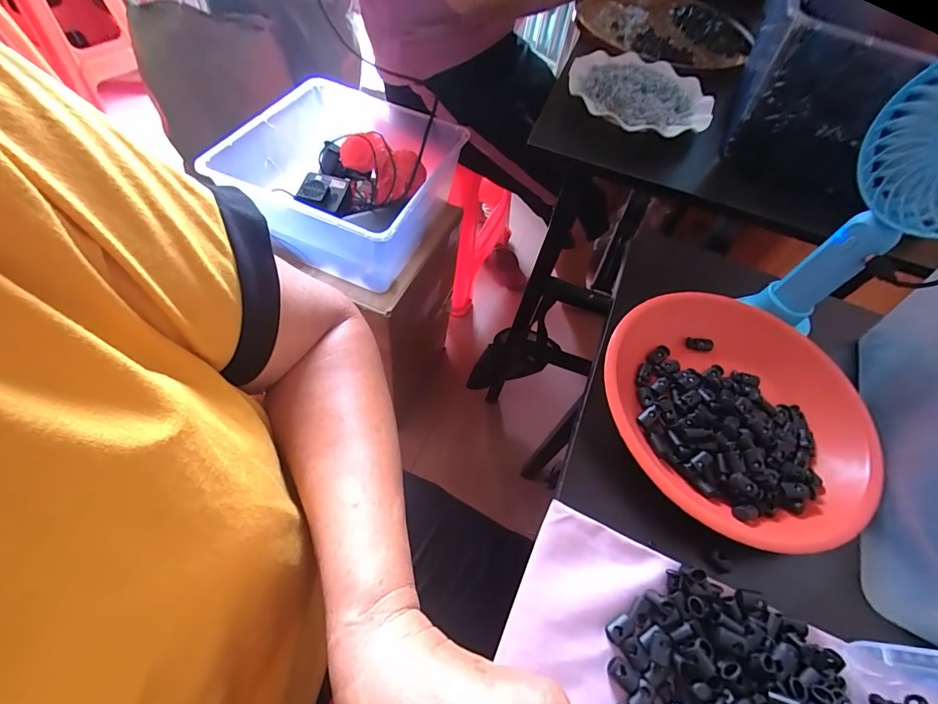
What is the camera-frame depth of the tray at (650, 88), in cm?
55.0
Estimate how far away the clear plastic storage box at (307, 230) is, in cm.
71.8
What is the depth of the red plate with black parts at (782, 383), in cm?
31.1
